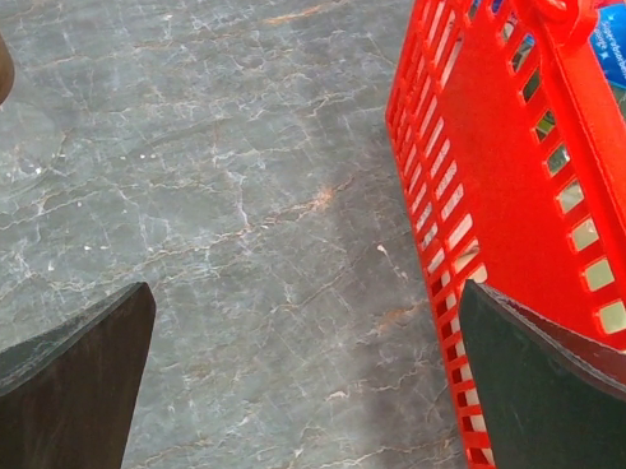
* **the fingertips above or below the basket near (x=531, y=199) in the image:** Below
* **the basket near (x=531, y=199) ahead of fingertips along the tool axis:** 7.3 cm
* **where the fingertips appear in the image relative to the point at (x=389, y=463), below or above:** Above
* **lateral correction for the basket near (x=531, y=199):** Right
